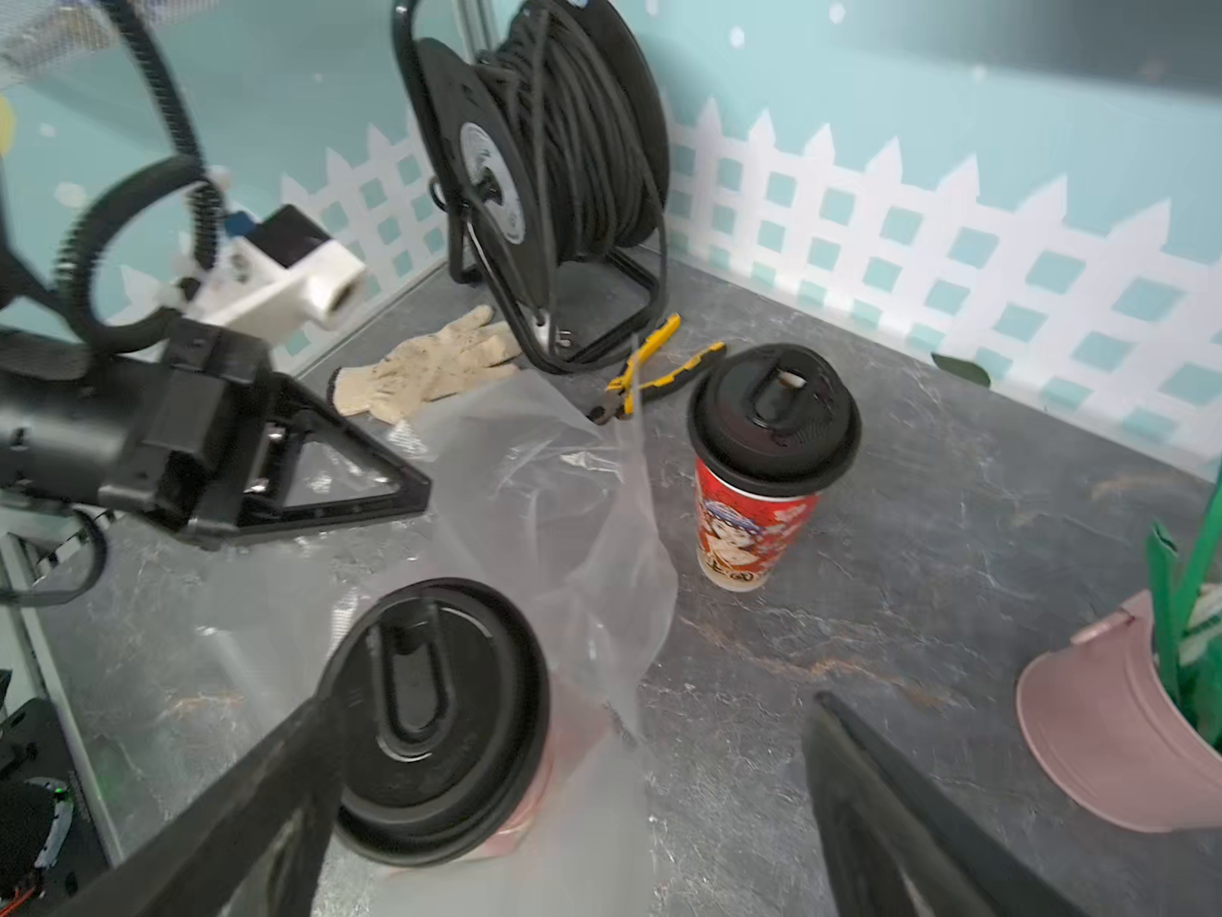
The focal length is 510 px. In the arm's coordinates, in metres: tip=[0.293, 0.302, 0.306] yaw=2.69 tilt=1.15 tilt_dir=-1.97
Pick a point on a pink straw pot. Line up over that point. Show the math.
Pink straw pot: pixel (1120, 755)
Where the gripper would land: (632, 846)
Offset right in the image ≈ 0.255 m
Offset up in the image ≈ 0.033 m
Image right, in the arm's axes = (cos(yaw), sin(yaw)) = (cos(2.69), sin(2.69)) = (-0.900, 0.436)
Image up, in the arm's axes = (-sin(yaw), cos(yaw)) = (-0.436, -0.900)
Move = offset right × image right + offset up × image up = 0.255 × (-0.900, 0.436) + 0.033 × (-0.436, -0.900) = (-0.244, 0.081) m
Goal = tip + move = (0.293, 0.302) + (-0.244, 0.081) = (0.049, 0.383) m
Length of the move = √((-0.244)² + 0.081²) = 0.257 m
Already lined up (within 0.02 m)? 0.257 ≥ 0.02, so no
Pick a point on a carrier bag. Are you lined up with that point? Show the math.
Carrier bag: pixel (551, 509)
Where the gripper would land: (632, 846)
Offset right in the image ≈ -0.058 m
Offset up in the image ≈ 0.229 m
Image right, in the arm's axes = (cos(yaw), sin(yaw)) = (cos(2.69), sin(2.69)) = (-0.900, 0.436)
Image up, in the arm's axes = (-sin(yaw), cos(yaw)) = (-0.436, -0.900)
Move = offset right × image right + offset up × image up = -0.058 × (-0.900, 0.436) + 0.229 × (-0.436, -0.900) = (-0.048, -0.231) m
Goal = tip + move = (0.293, 0.302) + (-0.048, -0.231) = (0.245, 0.071) m
Length of the move = √((-0.048)² + (-0.231)²) = 0.236 m
Lined up (within 0.02 m)? 0.236 ≥ 0.02, so no
